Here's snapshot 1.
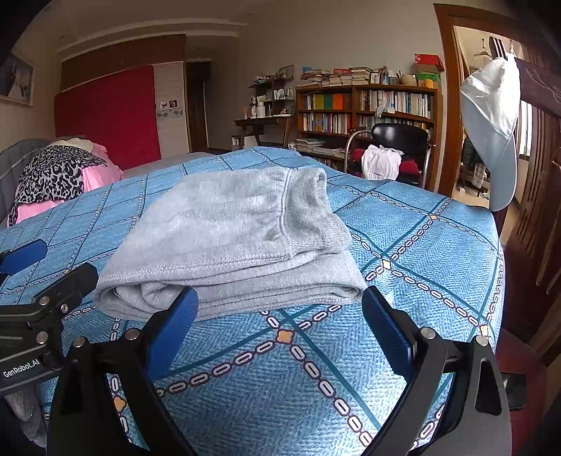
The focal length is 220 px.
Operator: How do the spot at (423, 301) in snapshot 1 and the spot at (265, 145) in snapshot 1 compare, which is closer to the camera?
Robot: spot at (423, 301) in snapshot 1
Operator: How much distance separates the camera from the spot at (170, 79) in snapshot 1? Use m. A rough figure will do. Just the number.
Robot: 2.7
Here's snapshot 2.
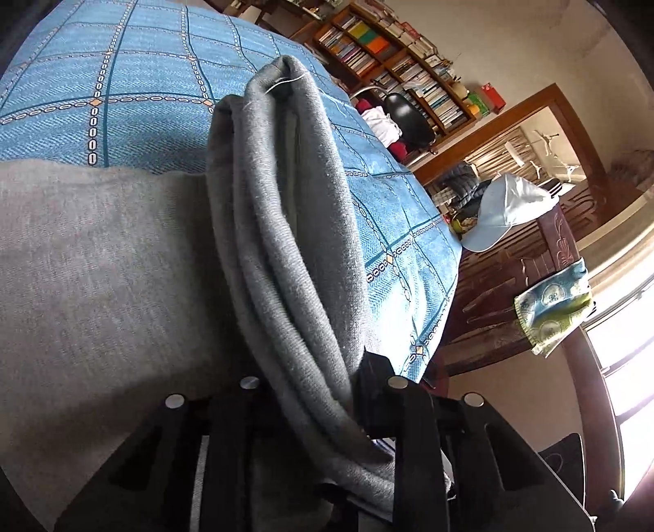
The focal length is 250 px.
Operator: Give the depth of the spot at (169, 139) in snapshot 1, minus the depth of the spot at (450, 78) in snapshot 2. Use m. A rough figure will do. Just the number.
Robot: 1.8
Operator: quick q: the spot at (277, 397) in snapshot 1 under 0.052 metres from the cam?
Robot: No
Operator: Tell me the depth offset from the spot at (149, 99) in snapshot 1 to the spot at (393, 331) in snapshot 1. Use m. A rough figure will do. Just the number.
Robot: -2.4
